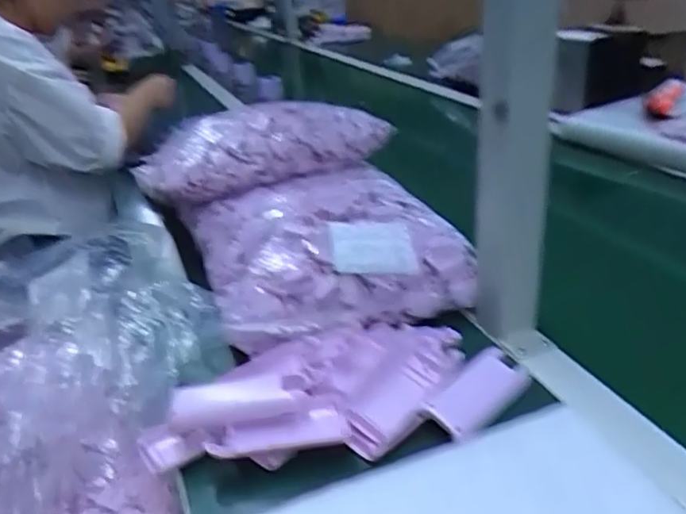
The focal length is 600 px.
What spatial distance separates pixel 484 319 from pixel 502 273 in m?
0.056

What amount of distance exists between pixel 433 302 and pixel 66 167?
29.13 inches

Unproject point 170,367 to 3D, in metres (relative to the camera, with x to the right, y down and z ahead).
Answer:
(-0.153, 0.098, 0.530)

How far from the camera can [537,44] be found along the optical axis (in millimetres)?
424

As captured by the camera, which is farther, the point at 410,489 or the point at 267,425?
the point at 267,425

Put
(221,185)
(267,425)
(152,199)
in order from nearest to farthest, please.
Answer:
(267,425) < (221,185) < (152,199)

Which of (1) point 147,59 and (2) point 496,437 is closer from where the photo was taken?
(2) point 496,437

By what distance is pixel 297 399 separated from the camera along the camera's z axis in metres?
0.462

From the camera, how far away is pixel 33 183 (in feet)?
3.390

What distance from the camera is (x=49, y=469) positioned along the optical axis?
1.924ft

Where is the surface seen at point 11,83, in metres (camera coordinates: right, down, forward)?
(-0.522, -0.273, 0.932)

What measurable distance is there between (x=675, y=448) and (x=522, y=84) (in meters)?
0.279

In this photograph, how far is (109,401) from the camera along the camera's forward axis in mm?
591

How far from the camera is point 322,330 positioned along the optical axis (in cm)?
53.0

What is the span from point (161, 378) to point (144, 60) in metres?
1.438

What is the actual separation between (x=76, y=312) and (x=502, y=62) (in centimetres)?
55.3

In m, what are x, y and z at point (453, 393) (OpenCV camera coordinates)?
(0.087, 0.107, 0.476)

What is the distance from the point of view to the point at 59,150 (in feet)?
3.267

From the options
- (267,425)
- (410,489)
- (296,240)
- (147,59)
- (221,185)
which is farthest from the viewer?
(147,59)

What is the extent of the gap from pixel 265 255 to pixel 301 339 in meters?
0.089

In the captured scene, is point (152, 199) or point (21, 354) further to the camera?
point (152, 199)

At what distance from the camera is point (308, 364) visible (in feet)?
1.629

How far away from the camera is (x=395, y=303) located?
0.563m
